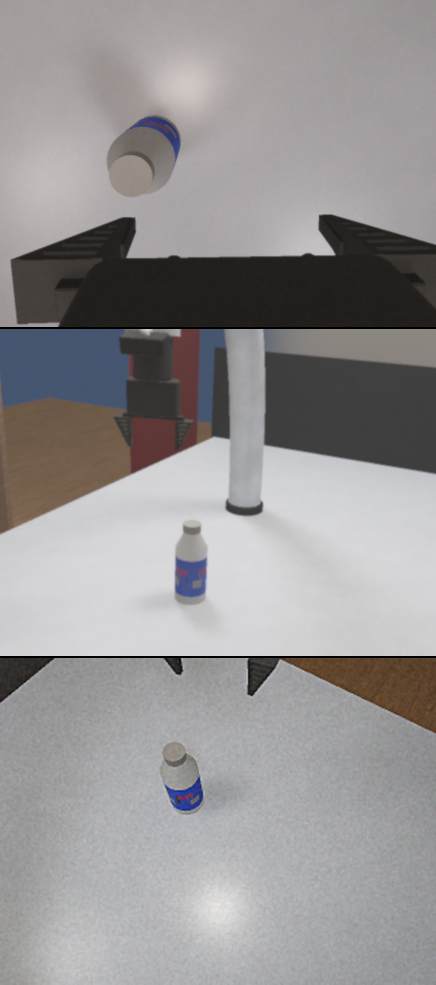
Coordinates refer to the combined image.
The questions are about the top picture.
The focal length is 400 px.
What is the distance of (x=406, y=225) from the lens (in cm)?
43.9

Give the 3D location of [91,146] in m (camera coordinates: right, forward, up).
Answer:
(-0.130, 0.408, 0.018)

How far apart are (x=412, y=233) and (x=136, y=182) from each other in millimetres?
315

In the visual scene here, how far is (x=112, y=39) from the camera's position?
385 mm

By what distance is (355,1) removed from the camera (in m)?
0.384

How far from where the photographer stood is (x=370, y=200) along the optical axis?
1.413 ft

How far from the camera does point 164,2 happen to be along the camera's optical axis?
0.378 meters

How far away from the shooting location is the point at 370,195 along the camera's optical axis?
43.0 centimetres

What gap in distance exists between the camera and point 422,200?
1.419 ft

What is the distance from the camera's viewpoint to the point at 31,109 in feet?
1.306

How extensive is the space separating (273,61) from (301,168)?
0.367 ft

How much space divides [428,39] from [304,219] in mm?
216

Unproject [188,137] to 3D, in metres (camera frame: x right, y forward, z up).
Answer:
(-0.030, 0.409, 0.026)
